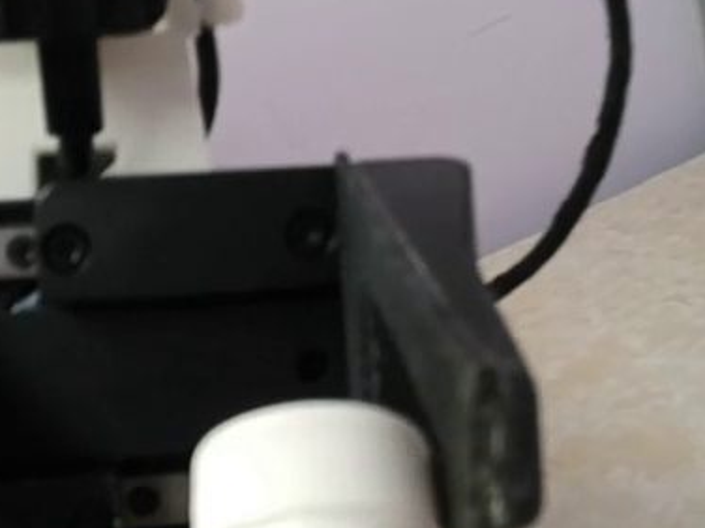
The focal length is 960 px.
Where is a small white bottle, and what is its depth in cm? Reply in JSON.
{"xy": [314, 523], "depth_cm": 8.4}
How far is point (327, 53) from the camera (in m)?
0.776
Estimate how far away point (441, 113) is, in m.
0.819
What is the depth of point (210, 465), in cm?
9.5
